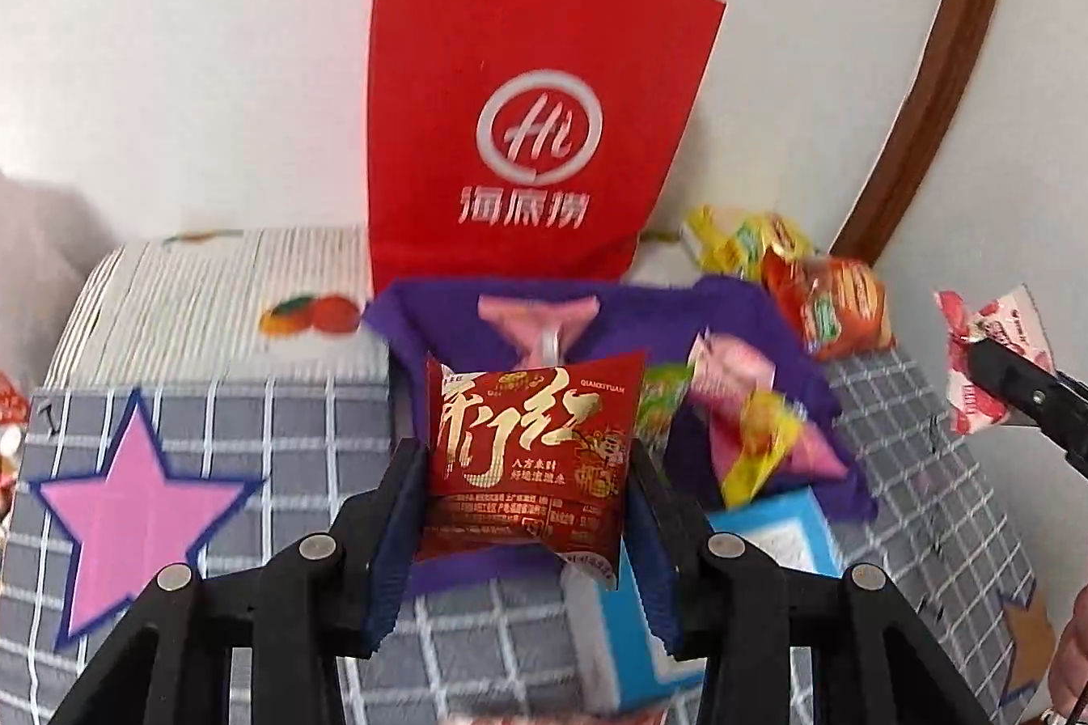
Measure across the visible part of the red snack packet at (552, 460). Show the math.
Real span ≈ 4.3 cm
Opposite edges: (431, 446), (627, 470)
Span in the image = √((627 - 431)² + (470 - 446)²) = 197 px
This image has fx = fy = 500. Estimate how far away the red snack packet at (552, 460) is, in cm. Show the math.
Distance from the camera = focal length · real span / span in the image = 500 · 4.3 / 197 = 10.9 cm
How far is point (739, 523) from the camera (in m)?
0.24
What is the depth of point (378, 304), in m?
0.34
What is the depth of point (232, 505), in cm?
25.0
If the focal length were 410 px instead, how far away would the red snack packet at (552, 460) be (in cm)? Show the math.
Distance from the camera = focal length · real span / span in the image = 410 · 4.3 / 197 = 8.9 cm
